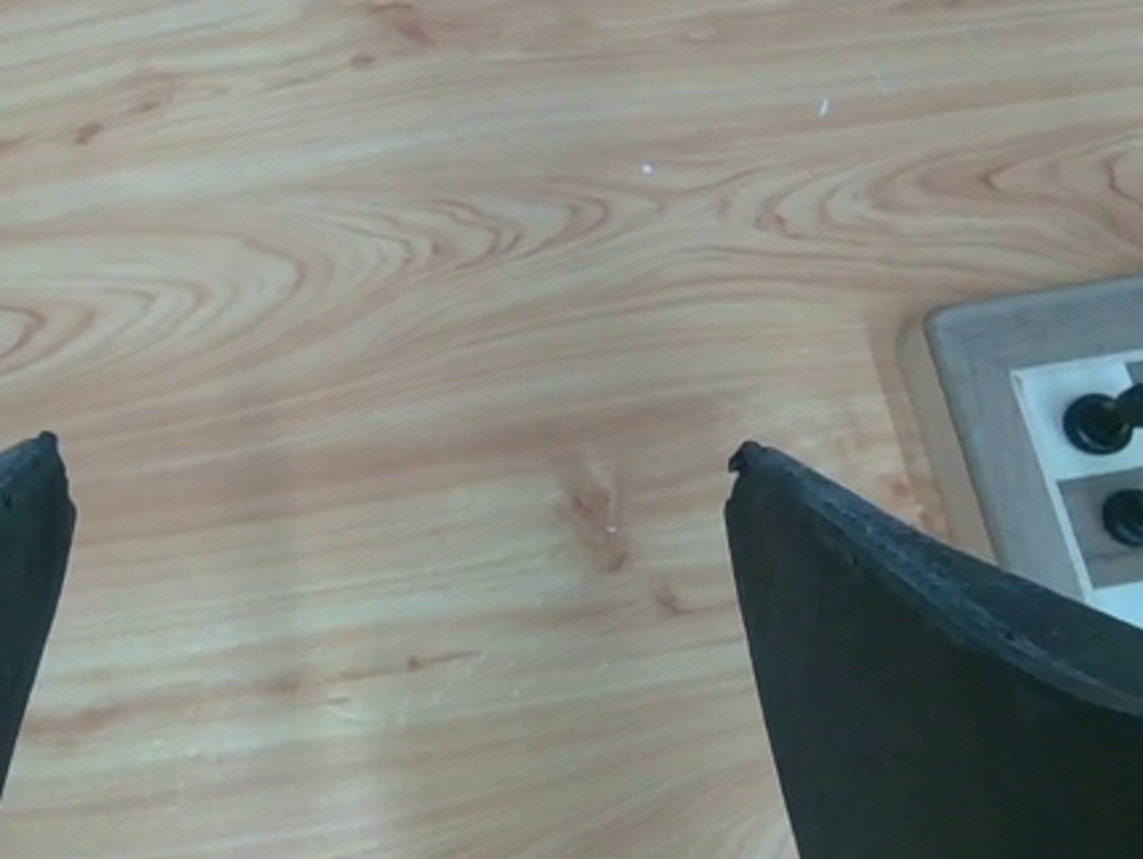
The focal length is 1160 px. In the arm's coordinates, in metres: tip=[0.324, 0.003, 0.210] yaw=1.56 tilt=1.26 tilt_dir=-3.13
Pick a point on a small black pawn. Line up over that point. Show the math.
Small black pawn: at (1136, 511)
Where the gripper would land: (442, 639)
Error right in the picture ≈ 0.188 m
Error up in the picture ≈ 0.030 m
Picture right, in the arm's axes = (cos(yaw), sin(yaw)) = (cos(1.56), sin(1.56)) = (0.011, 1.000)
Picture up, in the arm's axes = (-sin(yaw), cos(yaw)) = (-1.000, 0.011)
Move = error right * picture right + error up * picture up = 0.188 * (0.011, 1.000) + 0.030 * (-1.000, 0.011) = (-0.028, 0.188) m
Target = tip + move = (0.324, 0.003) + (-0.028, 0.188) = (0.296, 0.191) m
Length of the move = sqrt((-0.028)^2 + 0.188^2) = 0.190 m
Lined up before the move (within 0.02 m)? 0.190 >= 0.02, so no
